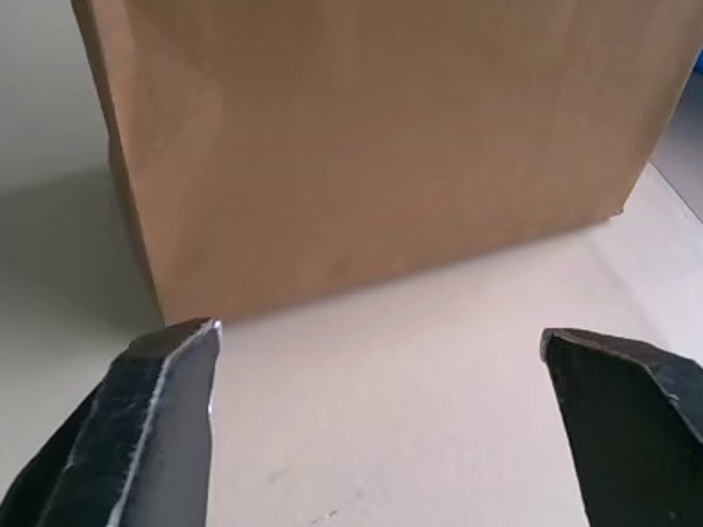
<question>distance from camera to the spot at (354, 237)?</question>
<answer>261mm</answer>
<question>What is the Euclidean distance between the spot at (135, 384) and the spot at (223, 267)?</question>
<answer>173mm</answer>
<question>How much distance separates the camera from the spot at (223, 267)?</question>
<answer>243mm</answer>
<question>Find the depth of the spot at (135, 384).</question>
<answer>72mm</answer>
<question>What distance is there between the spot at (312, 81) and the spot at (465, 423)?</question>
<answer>129mm</answer>
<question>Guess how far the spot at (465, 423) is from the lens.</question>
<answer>251mm</answer>
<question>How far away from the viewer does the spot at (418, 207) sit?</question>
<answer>264mm</answer>
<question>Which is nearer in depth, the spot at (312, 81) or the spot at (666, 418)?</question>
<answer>the spot at (666, 418)</answer>
